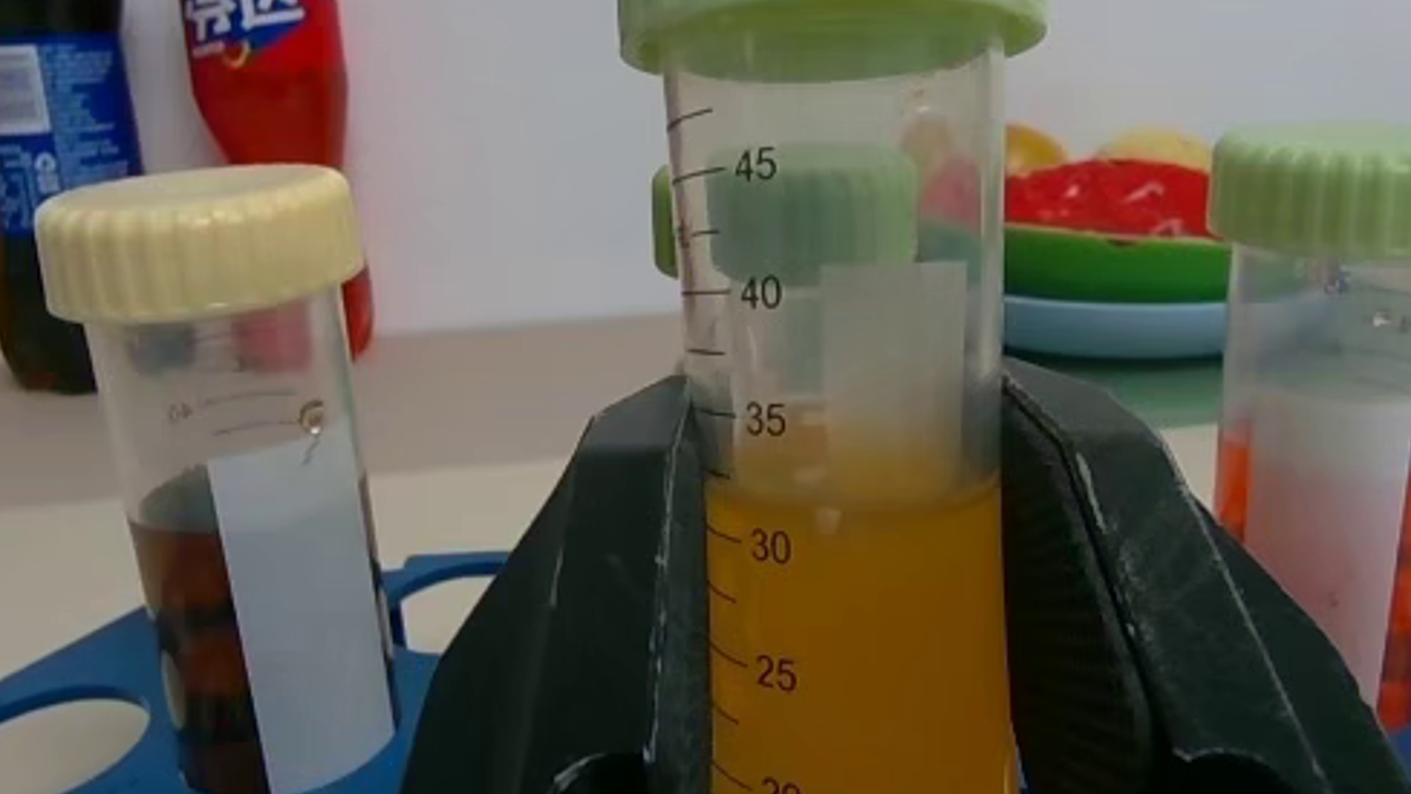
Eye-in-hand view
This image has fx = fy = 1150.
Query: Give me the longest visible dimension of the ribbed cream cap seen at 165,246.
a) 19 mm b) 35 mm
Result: b
